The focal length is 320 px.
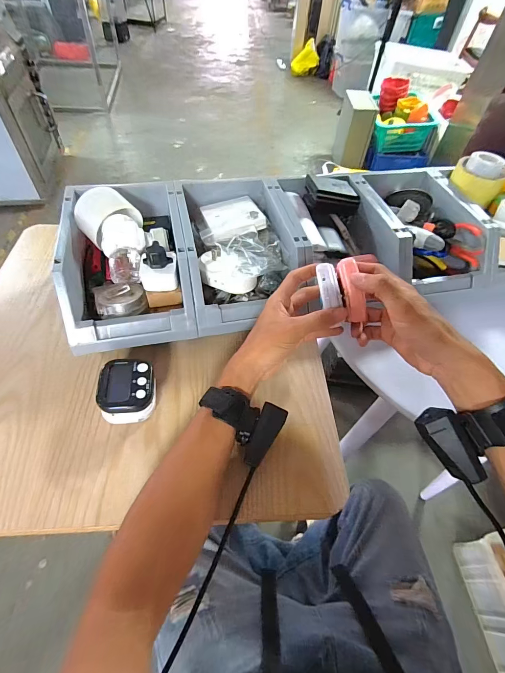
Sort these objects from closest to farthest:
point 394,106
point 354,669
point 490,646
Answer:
1. point 354,669
2. point 490,646
3. point 394,106

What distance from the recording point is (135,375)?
38.1 centimetres

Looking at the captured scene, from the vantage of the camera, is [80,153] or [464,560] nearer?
[464,560]

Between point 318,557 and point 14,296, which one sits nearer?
point 14,296

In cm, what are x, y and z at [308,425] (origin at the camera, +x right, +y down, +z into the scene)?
(7.0, 11.1, 40.4)

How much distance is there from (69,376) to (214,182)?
0.365 metres

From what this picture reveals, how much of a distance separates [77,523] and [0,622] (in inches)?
33.39

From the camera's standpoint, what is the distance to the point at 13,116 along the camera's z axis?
4.852ft

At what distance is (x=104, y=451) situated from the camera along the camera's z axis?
37.0 centimetres

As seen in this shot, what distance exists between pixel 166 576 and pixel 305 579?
1.794ft

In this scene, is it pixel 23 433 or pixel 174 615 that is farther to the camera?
pixel 174 615

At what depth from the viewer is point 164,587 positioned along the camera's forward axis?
10.56 inches

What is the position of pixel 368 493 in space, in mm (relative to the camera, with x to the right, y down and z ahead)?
(232, 314, 648)

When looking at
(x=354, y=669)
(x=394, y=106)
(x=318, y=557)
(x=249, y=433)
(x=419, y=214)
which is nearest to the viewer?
(x=249, y=433)

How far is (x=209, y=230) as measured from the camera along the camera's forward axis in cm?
48.3

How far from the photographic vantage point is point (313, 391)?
0.436 meters

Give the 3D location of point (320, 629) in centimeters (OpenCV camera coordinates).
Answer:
(9.5, 40.6, 45.0)

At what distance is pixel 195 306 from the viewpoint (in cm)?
42.2

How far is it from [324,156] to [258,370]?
2.374 meters

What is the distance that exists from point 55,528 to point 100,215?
37.7 cm

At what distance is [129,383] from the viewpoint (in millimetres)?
375

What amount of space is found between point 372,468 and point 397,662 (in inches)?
26.96

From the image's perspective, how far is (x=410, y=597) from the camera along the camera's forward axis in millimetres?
494
